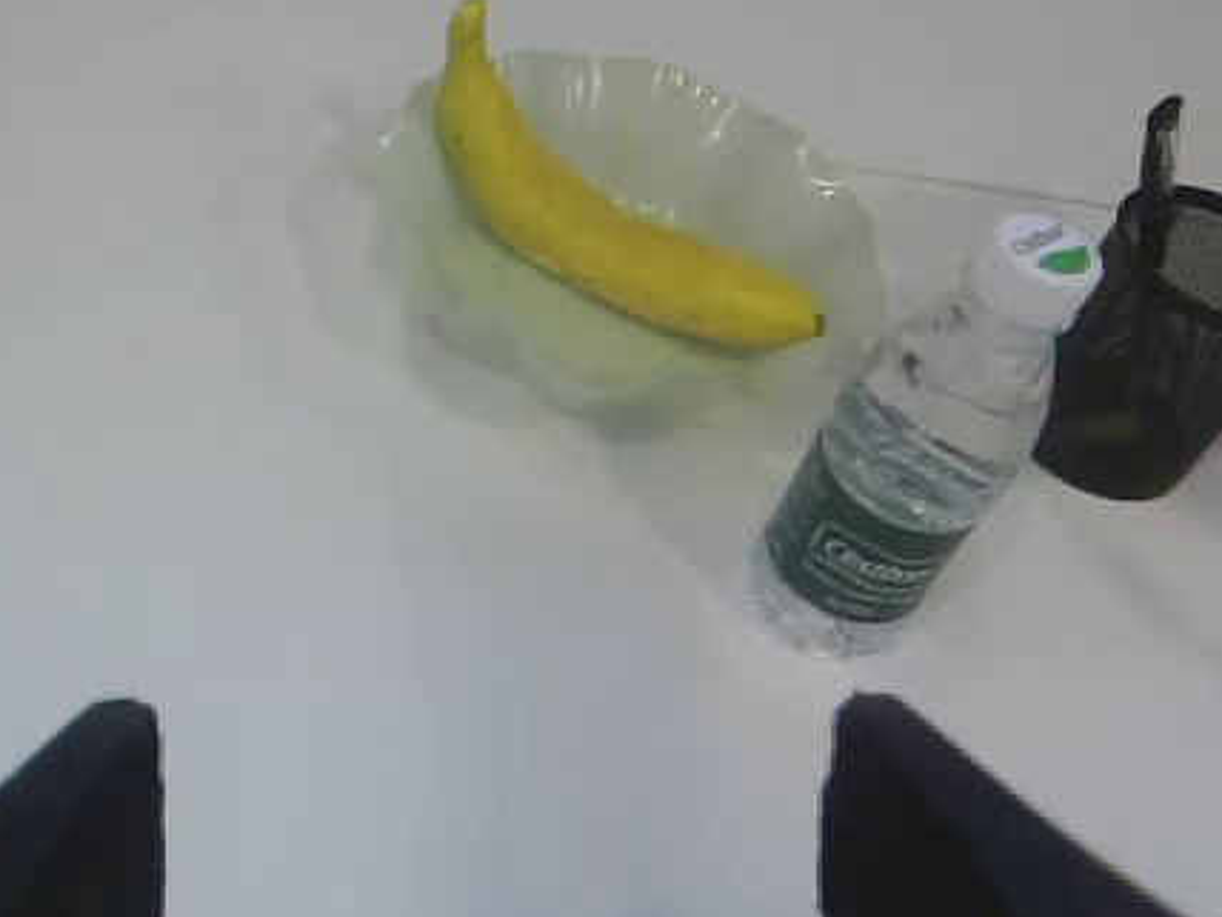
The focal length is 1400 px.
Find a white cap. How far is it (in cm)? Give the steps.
Location: (1034, 272)
Endpoints: (994, 242), (1084, 302)
Size in the image = √((1084 - 994)² + (302 - 242)²) = 108 px
Physical size ≈ 2.9 cm
Depth = focal length × physical size / size in the image = 1400 × 2.9 / 108 = 37.6 cm
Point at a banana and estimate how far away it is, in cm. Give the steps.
Location: (675, 281)
Endpoints: (443, 75), (747, 348)
Size in the image = √((747 - 443)² + (348 - 75)²) = 409 px
Physical size ≈ 17.1 cm
Depth = focal length × physical size / size in the image = 1400 × 17.1 / 409 = 58.5 cm
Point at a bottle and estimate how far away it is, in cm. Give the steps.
Location: (929, 432)
Endpoints: (854, 379), (1004, 489)
Size in the image = √((1004 - 854)² + (489 - 379)²) = 186 px
Physical size ≈ 5.6 cm
Depth = focal length × physical size / size in the image = 1400 × 5.6 / 186 = 42.2 cm
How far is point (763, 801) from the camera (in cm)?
46.5
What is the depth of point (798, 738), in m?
0.484
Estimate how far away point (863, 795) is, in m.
0.108
